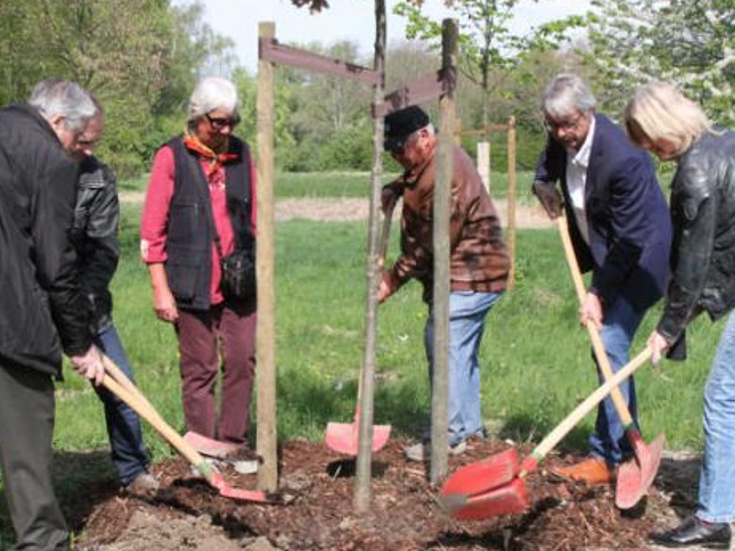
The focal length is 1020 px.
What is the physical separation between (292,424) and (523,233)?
12730 millimetres

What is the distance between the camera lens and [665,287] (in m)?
5.18

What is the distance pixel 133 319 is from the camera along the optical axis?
10444mm

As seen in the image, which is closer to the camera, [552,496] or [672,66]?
[552,496]

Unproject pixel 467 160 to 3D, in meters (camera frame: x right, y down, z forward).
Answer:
(0.53, -0.61, 5.36)

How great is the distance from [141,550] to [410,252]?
2083 millimetres

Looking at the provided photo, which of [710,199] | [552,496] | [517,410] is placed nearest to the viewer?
[710,199]

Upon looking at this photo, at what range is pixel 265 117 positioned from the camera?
13.7ft

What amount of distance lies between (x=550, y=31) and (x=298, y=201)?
15882 mm

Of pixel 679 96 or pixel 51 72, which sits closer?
pixel 679 96

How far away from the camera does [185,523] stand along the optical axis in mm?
4447

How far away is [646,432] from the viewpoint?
6.32m

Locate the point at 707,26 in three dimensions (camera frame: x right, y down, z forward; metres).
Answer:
(4.81, -3.54, 14.40)

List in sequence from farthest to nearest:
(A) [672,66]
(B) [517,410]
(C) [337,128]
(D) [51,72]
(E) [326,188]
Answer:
1. (C) [337,128]
2. (E) [326,188]
3. (D) [51,72]
4. (A) [672,66]
5. (B) [517,410]

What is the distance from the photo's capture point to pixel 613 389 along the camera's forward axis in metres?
4.70

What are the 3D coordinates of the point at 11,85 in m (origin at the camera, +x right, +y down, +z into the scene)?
(-7.51, -4.02, 22.15)

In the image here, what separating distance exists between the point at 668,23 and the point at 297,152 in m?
49.4

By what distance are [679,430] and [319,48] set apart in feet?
227

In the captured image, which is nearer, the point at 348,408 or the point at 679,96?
the point at 679,96

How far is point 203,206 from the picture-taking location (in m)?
5.26

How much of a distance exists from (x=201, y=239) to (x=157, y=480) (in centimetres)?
125

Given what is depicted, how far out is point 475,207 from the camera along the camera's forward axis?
5259mm

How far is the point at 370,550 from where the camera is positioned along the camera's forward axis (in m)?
4.35
